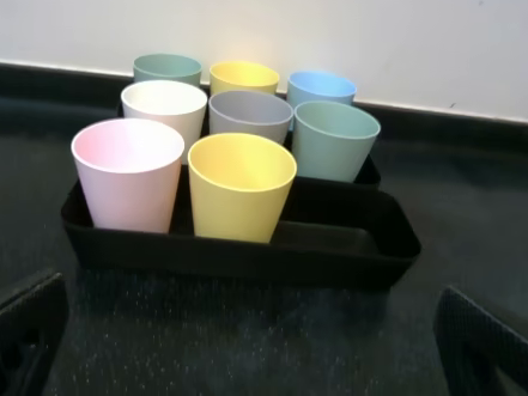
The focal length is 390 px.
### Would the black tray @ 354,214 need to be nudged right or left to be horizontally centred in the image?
Left.

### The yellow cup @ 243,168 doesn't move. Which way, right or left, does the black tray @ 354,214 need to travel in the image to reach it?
Left.

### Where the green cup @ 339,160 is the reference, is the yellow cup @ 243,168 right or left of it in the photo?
Left.

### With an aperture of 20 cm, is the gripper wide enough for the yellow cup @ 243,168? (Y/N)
Y.

